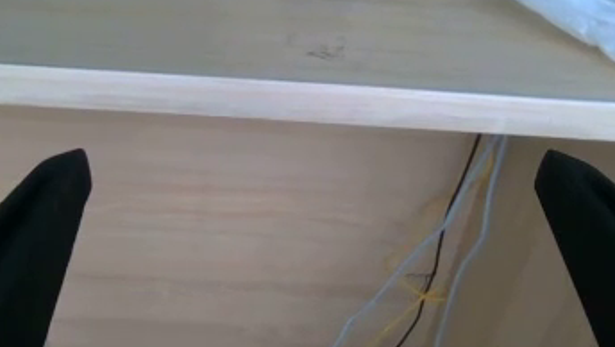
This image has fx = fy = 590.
Query: How far is the point at column 127, row 287 from me, looking through this camera? In centimeters, please.
Result: 95.7 cm.
Query: Which would the camera see as farther away: the point at column 335, row 183 or the tabletop located at column 61, row 20?
Result: It would be the point at column 335, row 183.
Query: Depth to the point at column 227, row 79, please. In centimeters, please.
Result: Somewhere near 21.7 cm.
